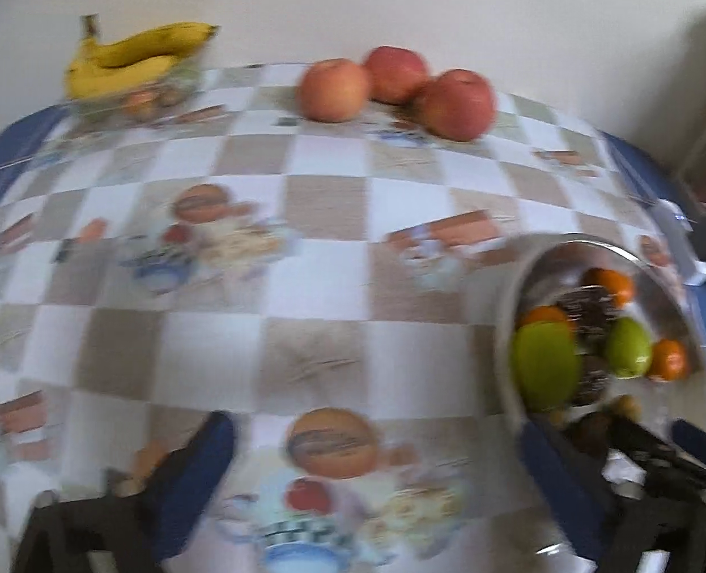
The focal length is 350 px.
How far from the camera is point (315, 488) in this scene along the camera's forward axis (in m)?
0.159

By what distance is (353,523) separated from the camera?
15.0 cm

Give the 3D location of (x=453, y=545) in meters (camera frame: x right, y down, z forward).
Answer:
(0.053, 0.141, 0.146)

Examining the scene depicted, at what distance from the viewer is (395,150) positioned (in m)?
0.300

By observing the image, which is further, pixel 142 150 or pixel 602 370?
pixel 142 150

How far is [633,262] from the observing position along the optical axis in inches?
9.21

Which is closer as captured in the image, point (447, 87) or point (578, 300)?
point (578, 300)

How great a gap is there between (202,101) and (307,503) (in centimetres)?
41.8

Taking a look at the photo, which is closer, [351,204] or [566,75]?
[351,204]

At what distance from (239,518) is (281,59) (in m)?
0.499

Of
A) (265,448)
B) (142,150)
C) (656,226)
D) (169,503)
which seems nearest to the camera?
(169,503)

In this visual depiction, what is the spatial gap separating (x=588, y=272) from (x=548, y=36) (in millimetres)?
356

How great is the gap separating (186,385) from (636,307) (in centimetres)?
36.0

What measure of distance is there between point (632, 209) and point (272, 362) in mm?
418

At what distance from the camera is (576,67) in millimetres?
359

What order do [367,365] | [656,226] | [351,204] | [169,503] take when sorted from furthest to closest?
1. [656,226]
2. [351,204]
3. [367,365]
4. [169,503]

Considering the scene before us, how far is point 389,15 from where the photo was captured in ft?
1.129

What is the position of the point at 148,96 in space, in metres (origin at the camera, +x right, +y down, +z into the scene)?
(-0.231, -0.216, 0.298)

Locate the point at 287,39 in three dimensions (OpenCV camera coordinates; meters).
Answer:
(-0.091, -0.329, 0.371)

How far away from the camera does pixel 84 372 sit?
0.577 feet

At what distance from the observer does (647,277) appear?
230mm

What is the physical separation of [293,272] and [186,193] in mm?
122

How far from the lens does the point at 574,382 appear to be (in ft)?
0.510
